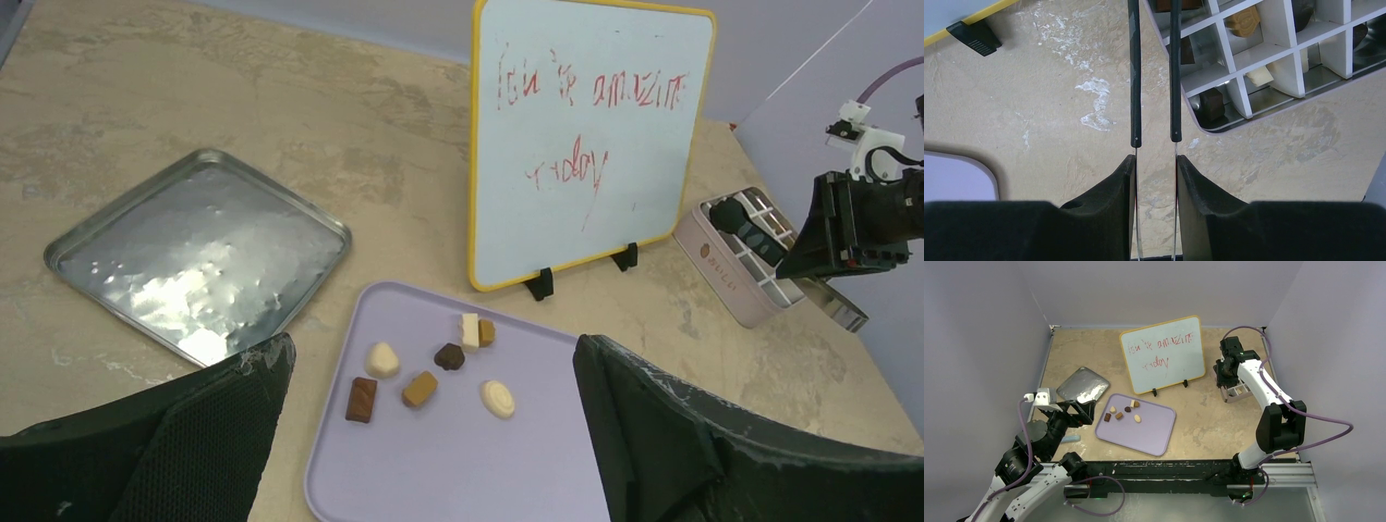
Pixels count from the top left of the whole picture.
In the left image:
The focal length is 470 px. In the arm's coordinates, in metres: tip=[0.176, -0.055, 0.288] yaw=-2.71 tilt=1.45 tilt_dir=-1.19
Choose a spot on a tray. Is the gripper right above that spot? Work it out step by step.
Tray: at (491, 469)
Going straight down, the gripper lands at: (340, 490)
Offset right in the picture ≈ 0.127 m
Offset up in the picture ≈ 0.024 m
Picture right, in the arm's axes = (cos(yaw), sin(yaw)) = (cos(-2.71), sin(-2.71)) = (-0.908, -0.418)
Picture up, in the arm's axes = (-sin(yaw), cos(yaw)) = (0.418, -0.908)
Move = offset right × picture right + offset up × picture up = 0.127 × (-0.908, -0.418) + 0.024 × (0.418, -0.908) = (-0.105, -0.075) m
Target = tip + move = (0.176, -0.055) + (-0.105, -0.075) = (0.071, -0.130) m
Length of the move = √((-0.105)² + (-0.075)²) = 0.129 m
Lined up (within 0.02 m)? 0.129 ≥ 0.02, so no
